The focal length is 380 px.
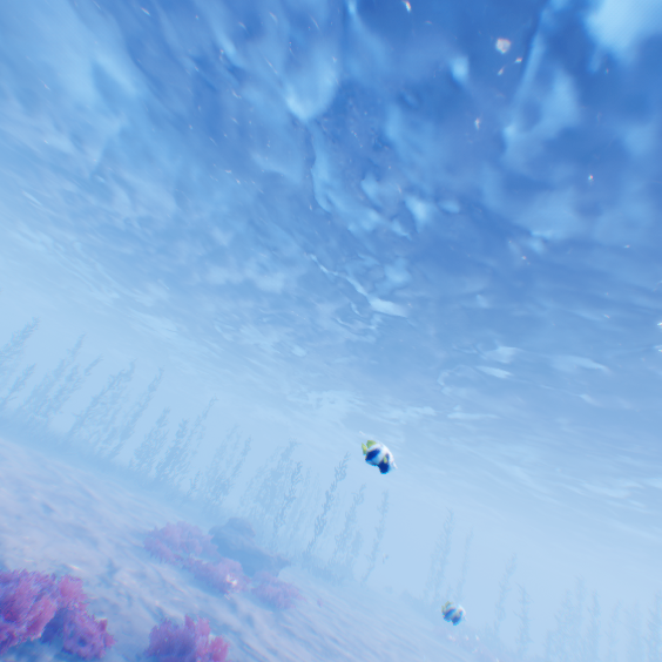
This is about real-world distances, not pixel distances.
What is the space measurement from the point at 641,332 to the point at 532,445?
14749 mm

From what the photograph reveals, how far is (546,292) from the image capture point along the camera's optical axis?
13.1 m

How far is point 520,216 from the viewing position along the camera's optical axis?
10946 mm

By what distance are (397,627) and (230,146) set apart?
83.3 ft

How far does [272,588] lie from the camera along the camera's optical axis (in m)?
14.3

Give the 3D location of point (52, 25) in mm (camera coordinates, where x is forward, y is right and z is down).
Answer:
(11212, -8693, -9540)

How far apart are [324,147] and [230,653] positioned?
13476 mm

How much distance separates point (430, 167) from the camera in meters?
10.6

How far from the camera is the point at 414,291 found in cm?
1591

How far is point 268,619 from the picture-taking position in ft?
40.2

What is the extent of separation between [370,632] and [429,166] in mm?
19340

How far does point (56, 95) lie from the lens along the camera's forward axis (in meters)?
13.9

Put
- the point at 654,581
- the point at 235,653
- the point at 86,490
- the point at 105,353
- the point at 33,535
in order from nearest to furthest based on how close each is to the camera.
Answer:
the point at 235,653, the point at 33,535, the point at 86,490, the point at 654,581, the point at 105,353

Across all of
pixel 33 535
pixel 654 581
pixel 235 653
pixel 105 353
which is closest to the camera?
pixel 235 653

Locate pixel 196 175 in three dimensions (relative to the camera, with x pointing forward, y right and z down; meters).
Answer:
(14.79, -5.42, -6.27)

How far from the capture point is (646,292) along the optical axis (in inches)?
457

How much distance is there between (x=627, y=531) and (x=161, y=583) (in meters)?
39.4

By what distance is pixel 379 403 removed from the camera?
99.7 ft

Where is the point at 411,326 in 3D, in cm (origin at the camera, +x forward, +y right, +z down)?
(1846, 389, -23)

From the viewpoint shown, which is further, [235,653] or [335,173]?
[335,173]

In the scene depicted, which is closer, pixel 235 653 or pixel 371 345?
pixel 235 653

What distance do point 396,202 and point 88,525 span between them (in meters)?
15.2
